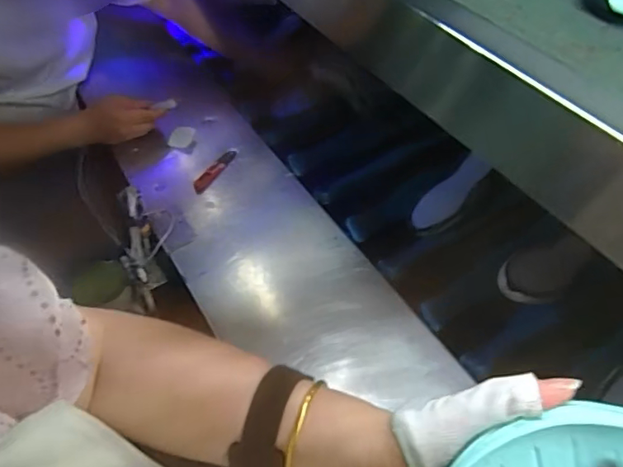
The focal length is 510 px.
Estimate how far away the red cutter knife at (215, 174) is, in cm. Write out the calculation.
Edge pixels: (235, 149), (194, 191)
Physical size across the line of sight ≈ 10.0 cm
Size in pixels = √((235 - 194)² + (191 - 149)²) = 59 px
Depth = focal length × physical size / size in pixels = 510 × 10.0 / 59 = 86.4 cm
